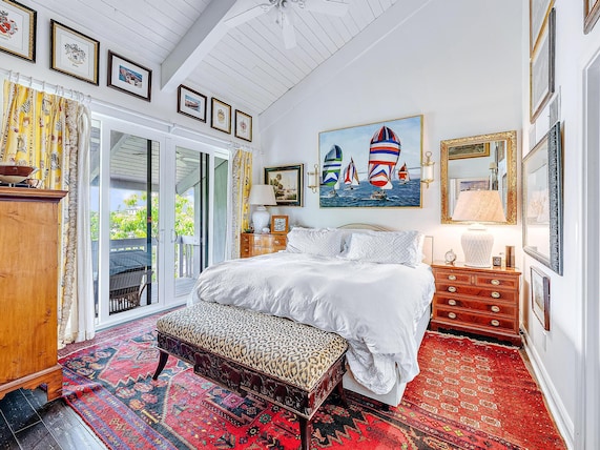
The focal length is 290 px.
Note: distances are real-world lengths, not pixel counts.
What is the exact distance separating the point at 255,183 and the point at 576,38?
4.03 meters

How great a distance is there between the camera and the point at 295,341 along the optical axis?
1680 mm

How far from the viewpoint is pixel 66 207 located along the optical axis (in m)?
2.59

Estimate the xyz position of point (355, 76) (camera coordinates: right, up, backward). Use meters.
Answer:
(0.77, 2.06, -4.08)

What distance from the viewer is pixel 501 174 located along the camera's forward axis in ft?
10.5

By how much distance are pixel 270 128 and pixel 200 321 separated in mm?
3716

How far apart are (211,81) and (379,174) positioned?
259cm

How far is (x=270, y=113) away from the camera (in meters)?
4.83

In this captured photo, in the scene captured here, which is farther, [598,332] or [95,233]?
[95,233]

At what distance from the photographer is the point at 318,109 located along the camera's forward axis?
4406 mm

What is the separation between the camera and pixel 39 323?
1833 millimetres

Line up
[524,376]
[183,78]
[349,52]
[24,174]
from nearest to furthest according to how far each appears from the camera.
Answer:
1. [24,174]
2. [524,376]
3. [183,78]
4. [349,52]

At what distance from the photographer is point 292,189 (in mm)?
4635

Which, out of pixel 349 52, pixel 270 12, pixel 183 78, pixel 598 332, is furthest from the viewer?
pixel 349 52

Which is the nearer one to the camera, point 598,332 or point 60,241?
point 598,332

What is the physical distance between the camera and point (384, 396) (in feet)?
6.03

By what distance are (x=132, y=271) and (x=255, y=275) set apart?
194cm

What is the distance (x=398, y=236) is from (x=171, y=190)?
9.26 ft

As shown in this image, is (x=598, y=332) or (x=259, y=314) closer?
(x=598, y=332)

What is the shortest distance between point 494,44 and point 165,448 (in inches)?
179

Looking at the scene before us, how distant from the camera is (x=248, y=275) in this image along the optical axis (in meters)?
2.35

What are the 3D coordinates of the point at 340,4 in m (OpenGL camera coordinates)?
(0.34, 1.84, -2.46)

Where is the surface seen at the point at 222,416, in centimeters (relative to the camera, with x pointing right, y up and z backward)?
(-47, -115, -174)
